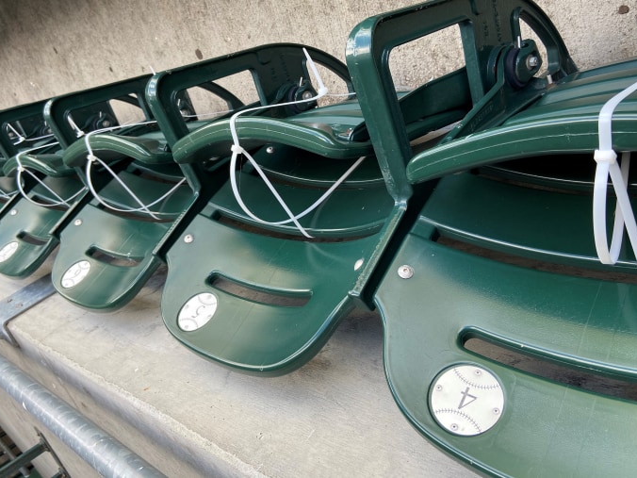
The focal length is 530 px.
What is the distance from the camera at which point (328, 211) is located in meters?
1.25

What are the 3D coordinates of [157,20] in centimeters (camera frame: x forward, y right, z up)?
(267, -80, 109)

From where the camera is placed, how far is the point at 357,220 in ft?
3.83

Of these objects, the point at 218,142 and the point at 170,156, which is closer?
the point at 218,142

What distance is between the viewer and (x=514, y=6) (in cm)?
113

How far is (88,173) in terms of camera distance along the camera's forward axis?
1.70 metres

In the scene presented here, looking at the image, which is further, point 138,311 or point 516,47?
point 138,311

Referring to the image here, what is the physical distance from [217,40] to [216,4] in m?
0.16

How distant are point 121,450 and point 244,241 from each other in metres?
0.56

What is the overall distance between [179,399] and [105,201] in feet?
3.10

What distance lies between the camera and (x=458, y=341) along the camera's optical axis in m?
0.80

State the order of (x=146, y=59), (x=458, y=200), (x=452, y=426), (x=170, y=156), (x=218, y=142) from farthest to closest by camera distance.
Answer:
1. (x=146, y=59)
2. (x=170, y=156)
3. (x=218, y=142)
4. (x=458, y=200)
5. (x=452, y=426)

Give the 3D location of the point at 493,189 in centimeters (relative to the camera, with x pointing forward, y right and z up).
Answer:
(95, 32, 9)

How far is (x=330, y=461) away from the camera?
3.03 feet

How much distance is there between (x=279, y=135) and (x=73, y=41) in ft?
9.56

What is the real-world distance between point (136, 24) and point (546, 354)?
110 inches

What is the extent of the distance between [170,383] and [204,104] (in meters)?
1.82

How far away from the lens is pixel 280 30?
217 centimetres

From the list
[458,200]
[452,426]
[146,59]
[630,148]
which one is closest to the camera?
[630,148]

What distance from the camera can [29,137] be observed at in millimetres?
3020

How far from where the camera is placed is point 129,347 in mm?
1463

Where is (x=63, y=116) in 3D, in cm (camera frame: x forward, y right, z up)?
(182, -86, 42)

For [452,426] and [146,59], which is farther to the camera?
[146,59]
